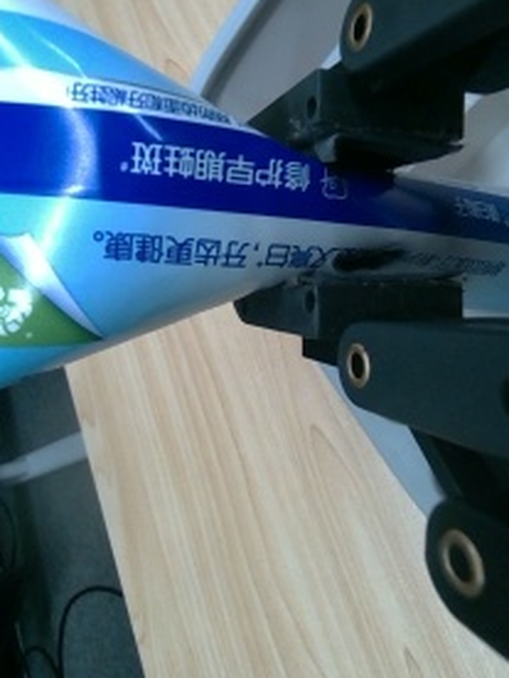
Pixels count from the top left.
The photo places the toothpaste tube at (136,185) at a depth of 6.9 centimetres.
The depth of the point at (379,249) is 8.6 centimetres.
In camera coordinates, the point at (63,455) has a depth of 139.0 centimetres.
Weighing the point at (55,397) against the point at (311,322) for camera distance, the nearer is the point at (311,322).
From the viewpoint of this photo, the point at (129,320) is 7.6 centimetres away.
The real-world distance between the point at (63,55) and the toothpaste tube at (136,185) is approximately 1.9 centimetres.
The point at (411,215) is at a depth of 8.7 centimetres.
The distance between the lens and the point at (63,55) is 6.4 centimetres.
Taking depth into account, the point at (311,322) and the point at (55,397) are 149.2 centimetres apart.
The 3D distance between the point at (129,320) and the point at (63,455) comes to 142.7 centimetres.
